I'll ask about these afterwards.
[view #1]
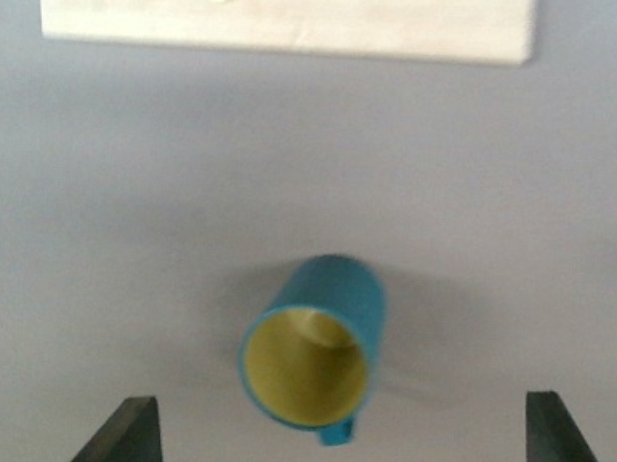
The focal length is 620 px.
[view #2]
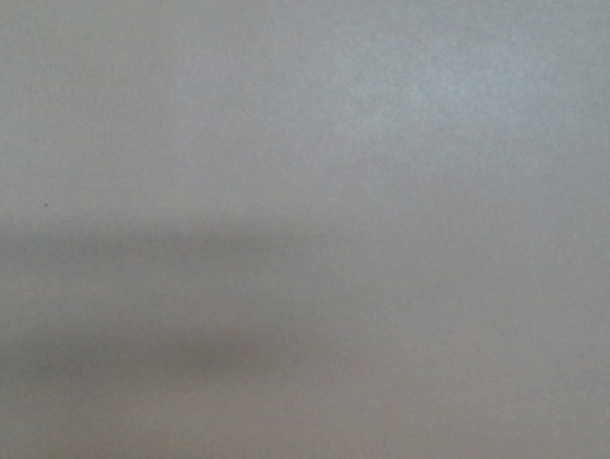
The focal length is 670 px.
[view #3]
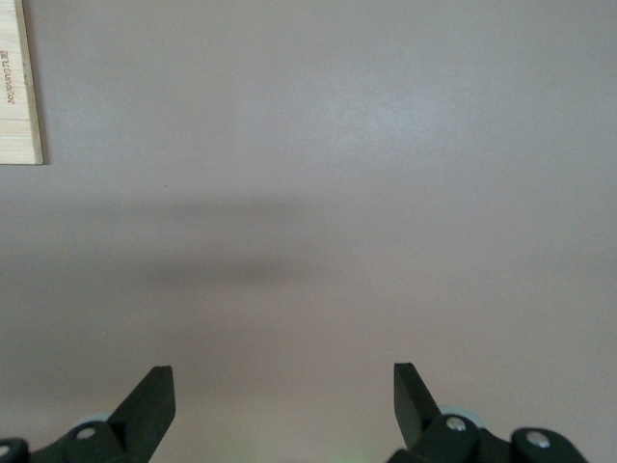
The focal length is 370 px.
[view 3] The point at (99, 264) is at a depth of 0.596 m.
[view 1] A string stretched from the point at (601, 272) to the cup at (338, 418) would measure 0.203 m.
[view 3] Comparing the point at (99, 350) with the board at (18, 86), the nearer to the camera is the board at (18, 86).
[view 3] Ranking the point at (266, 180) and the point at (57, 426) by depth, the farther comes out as the point at (57, 426).
